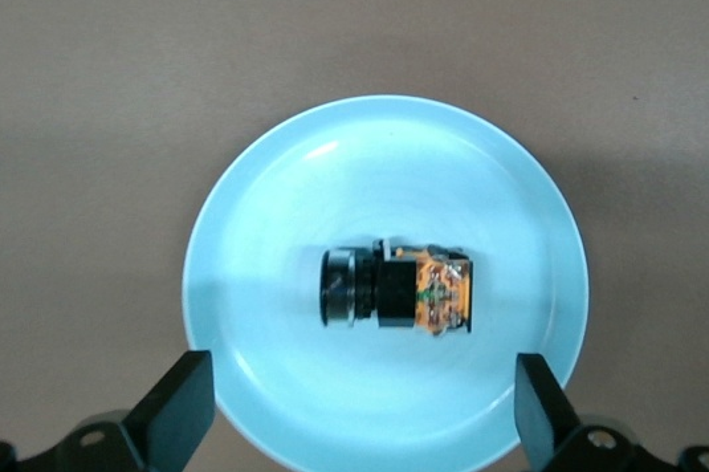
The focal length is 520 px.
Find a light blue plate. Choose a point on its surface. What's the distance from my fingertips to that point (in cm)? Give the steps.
Where the fingertips would meet: at (364, 381), depth ≈ 16.4 cm
Light blue plate: at (367, 407), depth ≈ 25.2 cm
Ahead = object depth − fingertip depth = 25.2 − 16.4 = 8.8 cm
Right of the fingertips ≈ -0.4 cm
Down from the fingertips ≈ 4.6 cm
Straight-line distance = √(ahead² + right² + down²) = √(8.8² + (-0.4)² + 4.6²) = 9.9 cm
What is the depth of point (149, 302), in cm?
25.4
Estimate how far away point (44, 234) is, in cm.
25.0
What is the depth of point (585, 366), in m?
0.258
